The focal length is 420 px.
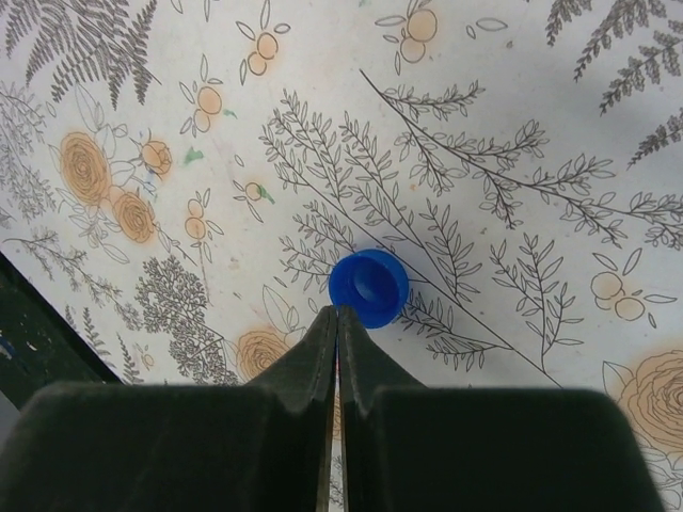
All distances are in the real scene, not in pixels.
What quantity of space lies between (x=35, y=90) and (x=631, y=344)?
0.992 feet

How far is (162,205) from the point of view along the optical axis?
0.211 metres

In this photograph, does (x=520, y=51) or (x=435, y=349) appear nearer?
(x=520, y=51)

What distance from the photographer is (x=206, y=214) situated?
0.200m

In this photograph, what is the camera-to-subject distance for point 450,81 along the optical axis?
0.455 feet

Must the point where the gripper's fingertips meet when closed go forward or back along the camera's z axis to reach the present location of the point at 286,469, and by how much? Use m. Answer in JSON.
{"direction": "back", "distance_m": 0.105}

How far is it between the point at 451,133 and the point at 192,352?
0.180 meters

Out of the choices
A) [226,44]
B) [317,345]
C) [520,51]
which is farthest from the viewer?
[226,44]

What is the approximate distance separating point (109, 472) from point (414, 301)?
0.145 m

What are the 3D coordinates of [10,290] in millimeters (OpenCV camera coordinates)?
(-247, 22, 309)

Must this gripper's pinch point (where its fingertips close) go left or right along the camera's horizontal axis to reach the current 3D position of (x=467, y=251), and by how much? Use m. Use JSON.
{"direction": "right", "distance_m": 0.047}

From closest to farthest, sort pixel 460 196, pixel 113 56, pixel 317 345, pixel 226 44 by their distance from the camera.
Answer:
pixel 317 345 → pixel 460 196 → pixel 226 44 → pixel 113 56

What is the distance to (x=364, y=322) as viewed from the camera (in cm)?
17.0

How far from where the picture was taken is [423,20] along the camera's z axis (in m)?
0.136

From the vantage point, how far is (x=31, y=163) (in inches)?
9.68

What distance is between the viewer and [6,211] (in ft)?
0.892

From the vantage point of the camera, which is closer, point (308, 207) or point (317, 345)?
point (317, 345)

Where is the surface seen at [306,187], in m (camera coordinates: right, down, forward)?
(-0.014, -0.030, 0.173)

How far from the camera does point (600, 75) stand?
0.121 meters

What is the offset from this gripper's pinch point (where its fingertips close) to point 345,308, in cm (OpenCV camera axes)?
(0.2, -0.3, -0.9)

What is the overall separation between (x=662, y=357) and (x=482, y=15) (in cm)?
12.5

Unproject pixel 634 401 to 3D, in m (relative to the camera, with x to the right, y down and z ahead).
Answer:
(0.102, 0.049, 0.145)

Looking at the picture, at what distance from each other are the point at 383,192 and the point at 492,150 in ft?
0.136

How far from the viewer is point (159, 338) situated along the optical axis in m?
0.244

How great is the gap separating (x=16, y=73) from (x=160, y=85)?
10.6cm

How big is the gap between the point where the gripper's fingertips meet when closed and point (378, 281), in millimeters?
28

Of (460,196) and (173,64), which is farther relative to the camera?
(173,64)
